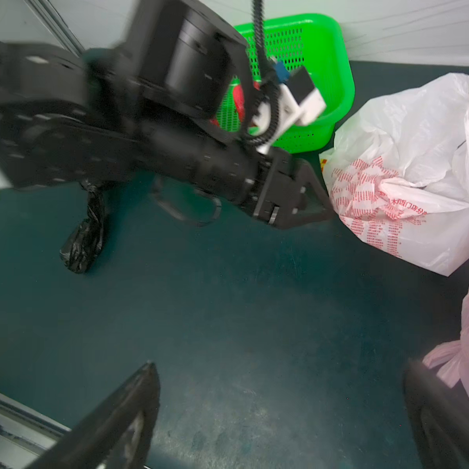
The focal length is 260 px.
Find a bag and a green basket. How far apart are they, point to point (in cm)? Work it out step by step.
Bag: at (414, 165), depth ≈ 36.0 cm
Green basket: at (302, 38), depth ≈ 51.8 cm
Gap across the image ≈ 30.3 cm
Depth gap = 51.8 - 36.0 = 15.8 cm
Straight-line distance = sqrt(gap across the image^2 + depth gap^2) = sqrt(30.3^2 + 15.8^2) = 34.2 cm
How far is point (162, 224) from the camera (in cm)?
46.2
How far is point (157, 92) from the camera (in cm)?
17.2
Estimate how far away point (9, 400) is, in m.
0.372
